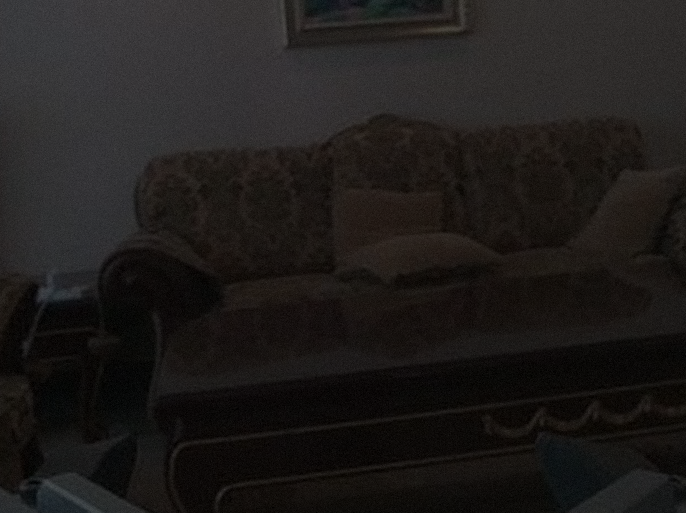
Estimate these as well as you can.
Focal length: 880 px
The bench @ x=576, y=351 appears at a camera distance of 1.71 m.
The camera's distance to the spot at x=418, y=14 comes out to 3.81 m.
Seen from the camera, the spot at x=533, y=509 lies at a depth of 2.18 m.
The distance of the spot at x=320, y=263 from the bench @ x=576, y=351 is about 1.84 m.
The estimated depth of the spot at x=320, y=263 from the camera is 3.46 m.
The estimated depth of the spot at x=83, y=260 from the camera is 3.52 m.
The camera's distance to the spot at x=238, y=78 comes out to 3.72 m.
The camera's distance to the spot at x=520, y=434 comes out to 1.74 m.
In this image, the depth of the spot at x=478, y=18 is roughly 3.85 m.
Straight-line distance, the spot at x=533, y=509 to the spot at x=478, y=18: 2.36 m.
